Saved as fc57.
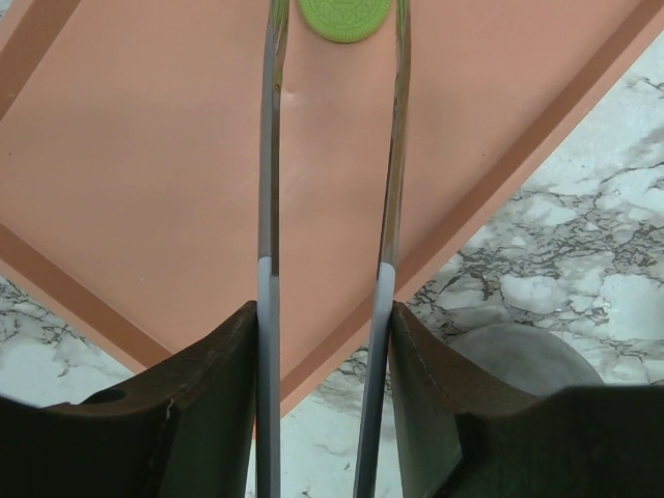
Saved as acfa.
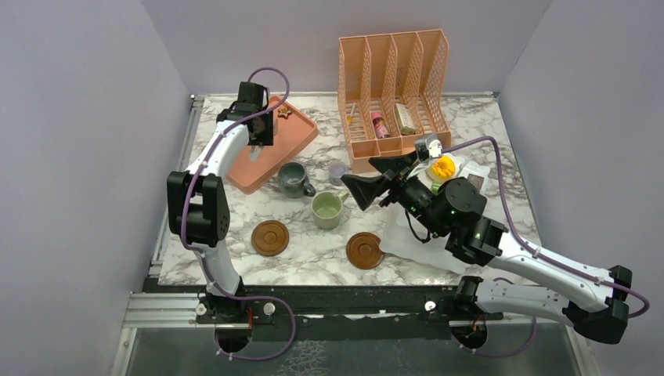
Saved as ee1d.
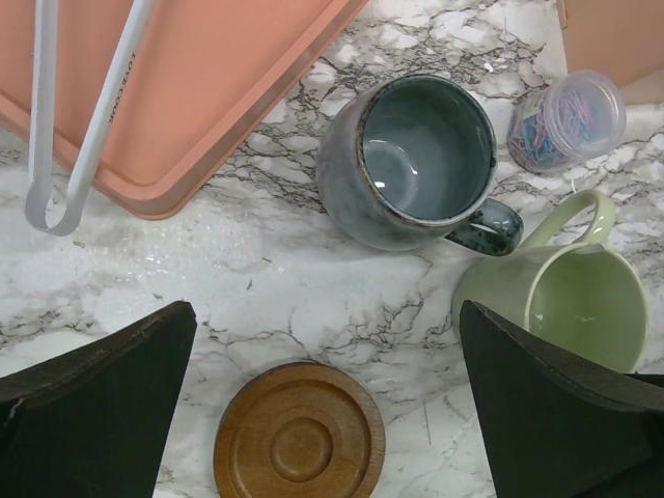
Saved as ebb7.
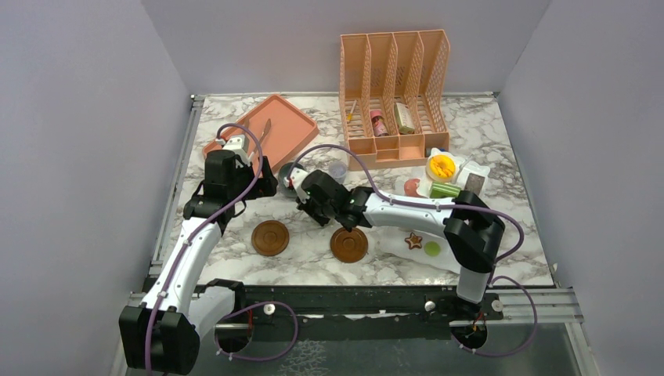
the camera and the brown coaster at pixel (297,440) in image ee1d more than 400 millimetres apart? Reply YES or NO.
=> NO.
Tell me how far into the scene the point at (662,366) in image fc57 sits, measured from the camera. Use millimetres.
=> 264 millimetres.
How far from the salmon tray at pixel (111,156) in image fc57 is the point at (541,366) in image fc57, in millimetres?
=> 239 millimetres.
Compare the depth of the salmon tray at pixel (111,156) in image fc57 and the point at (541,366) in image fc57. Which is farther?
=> The salmon tray at pixel (111,156) in image fc57.
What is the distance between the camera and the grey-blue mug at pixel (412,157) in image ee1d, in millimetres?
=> 307 millimetres.
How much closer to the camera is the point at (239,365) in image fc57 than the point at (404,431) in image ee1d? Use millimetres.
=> 202 millimetres.
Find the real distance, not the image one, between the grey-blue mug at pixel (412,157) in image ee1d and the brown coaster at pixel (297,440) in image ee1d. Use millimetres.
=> 201 millimetres.
